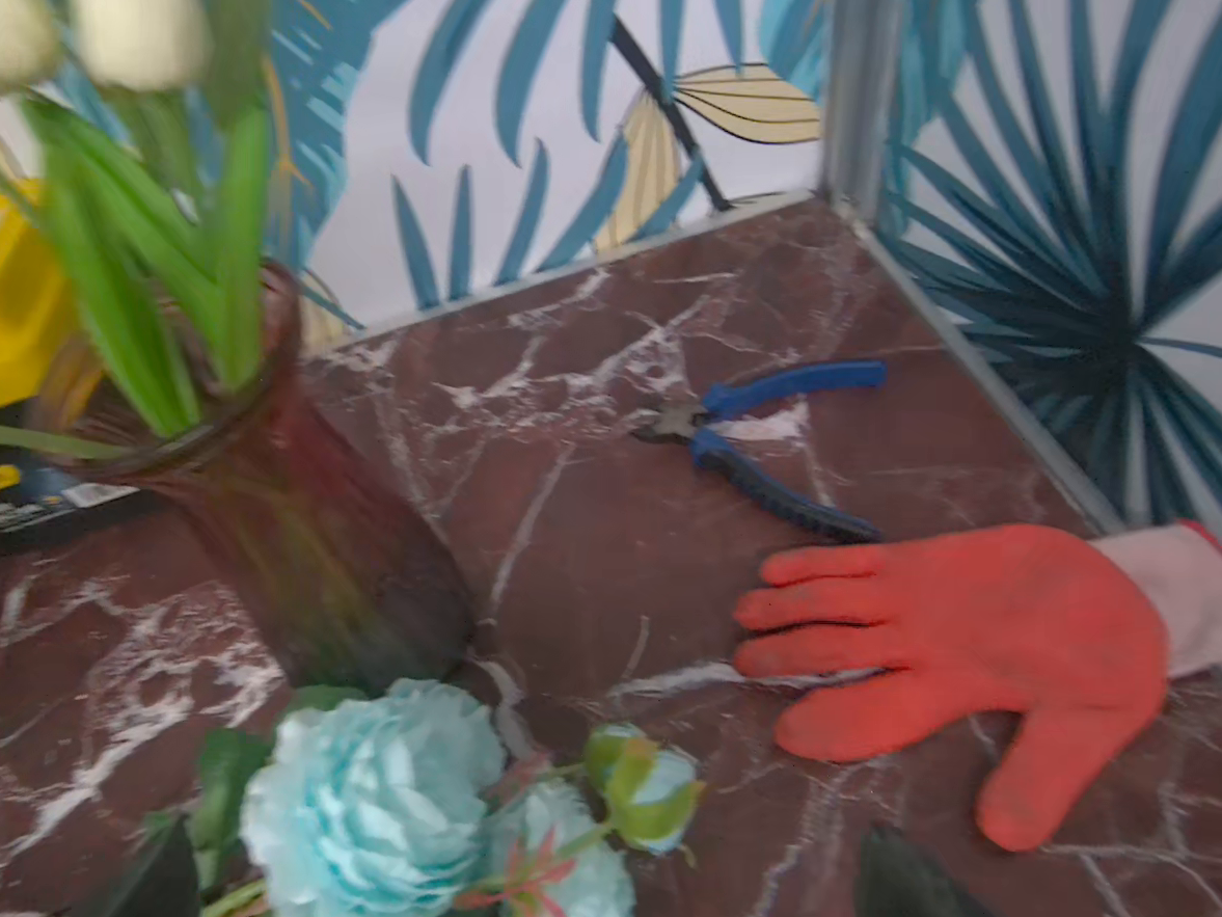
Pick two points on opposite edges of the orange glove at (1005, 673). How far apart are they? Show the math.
Real size ≈ 13.5 cm
Edges: (989, 528), (1025, 850)
Apparent size = √((1025 − 989)² + (850 − 528)²) = 324 px
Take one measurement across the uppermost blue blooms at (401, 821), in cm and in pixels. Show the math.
Real size ≈ 7.6 cm
Edges: (250, 783), (485, 842)
Apparent size = √((485 − 250)² + (842 − 783)²) = 242 px
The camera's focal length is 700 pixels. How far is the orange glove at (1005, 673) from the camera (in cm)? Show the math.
Distance from the camera = focal length × real size ÷ apparent size = 700 × 13.5 ÷ 324 = 29.2 cm
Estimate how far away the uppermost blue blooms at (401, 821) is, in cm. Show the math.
Distance from the camera = focal length × real size ÷ apparent size = 700 × 7.6 ÷ 242 = 22.0 cm
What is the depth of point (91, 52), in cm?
19.5
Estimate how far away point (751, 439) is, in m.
0.431
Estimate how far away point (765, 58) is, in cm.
51.9
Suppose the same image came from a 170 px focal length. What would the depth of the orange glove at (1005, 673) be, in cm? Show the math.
Distance from the camera = focal length × real size ÷ apparent size = 170 × 13.5 ÷ 324 = 7.1 cm
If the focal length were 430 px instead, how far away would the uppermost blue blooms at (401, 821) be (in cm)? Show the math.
Distance from the camera = focal length × real size ÷ apparent size = 430 × 7.6 ÷ 242 = 13.5 cm
